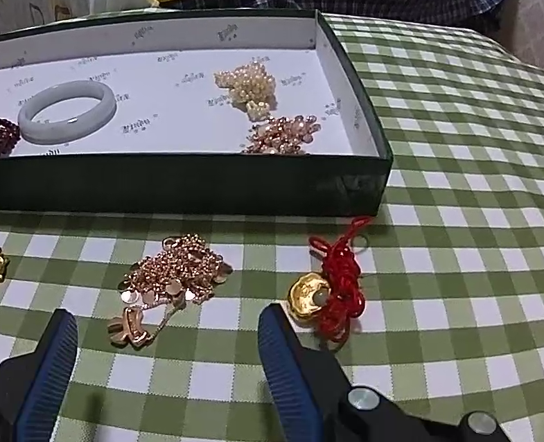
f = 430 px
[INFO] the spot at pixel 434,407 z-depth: 136mm
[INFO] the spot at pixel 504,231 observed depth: 202mm
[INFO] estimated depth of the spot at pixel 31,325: 146mm
